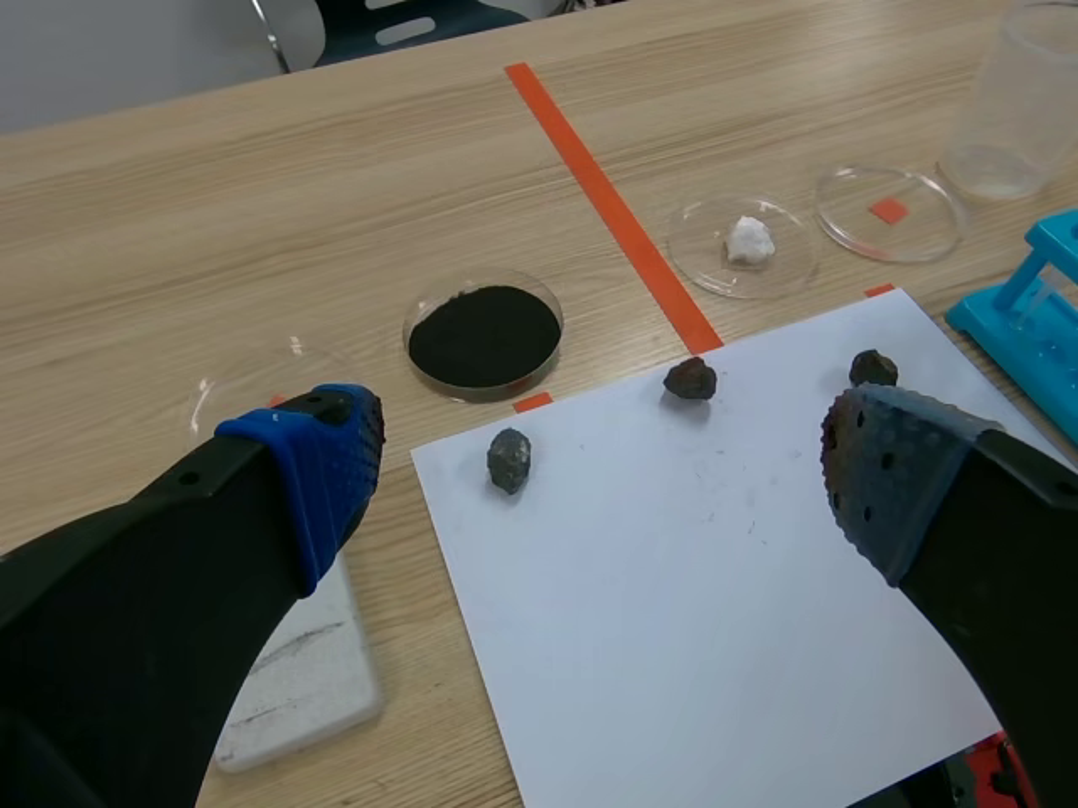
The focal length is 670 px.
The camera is 28 centimeters above the table.
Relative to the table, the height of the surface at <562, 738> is 0 centimeters.
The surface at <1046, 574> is 21 centimeters above the table.
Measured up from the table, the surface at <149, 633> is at 21 centimeters.
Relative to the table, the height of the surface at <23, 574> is 22 centimeters.
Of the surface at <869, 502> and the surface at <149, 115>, the surface at <149, 115> is lower.
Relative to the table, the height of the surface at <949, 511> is 20 centimeters.
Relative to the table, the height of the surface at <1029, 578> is 21 centimeters.
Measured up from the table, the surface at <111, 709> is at 21 centimeters.
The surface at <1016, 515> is 21 centimeters above the table.
